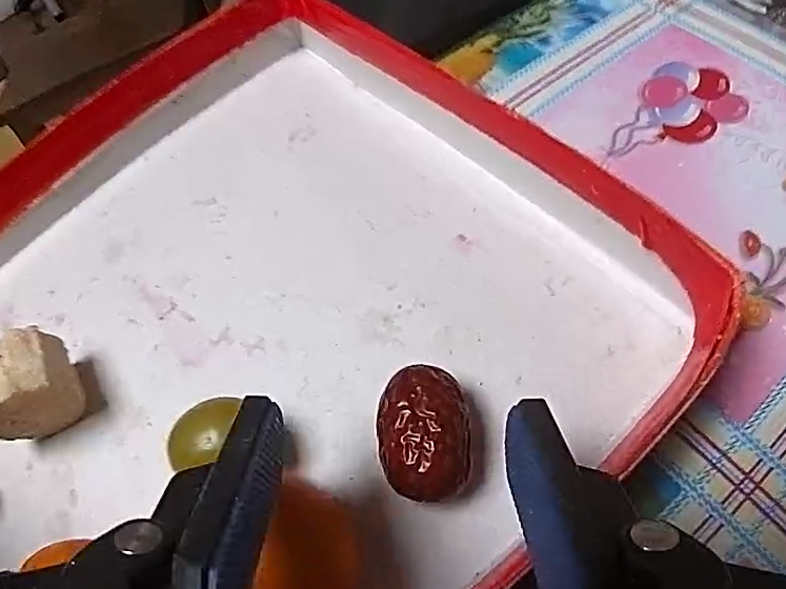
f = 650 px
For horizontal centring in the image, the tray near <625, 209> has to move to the left.
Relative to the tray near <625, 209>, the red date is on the left in the image.
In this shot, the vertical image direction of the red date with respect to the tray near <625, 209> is down.
